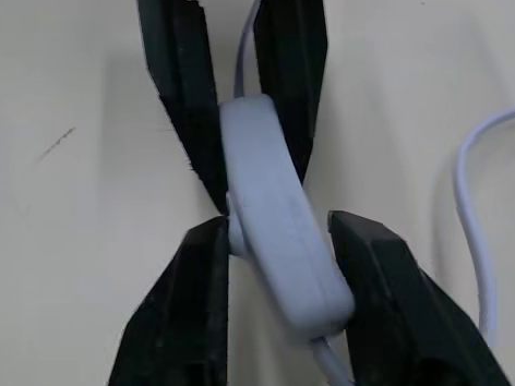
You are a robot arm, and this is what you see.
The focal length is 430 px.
To fit around the switch seen at (276, 217), the fingers should spread 1.8 cm.
In the real world, the longest dimension of the switch seen at (276, 217) is about 5.5 cm.
From the lens, the switch seen at (276, 217) is about 8.4 cm away.
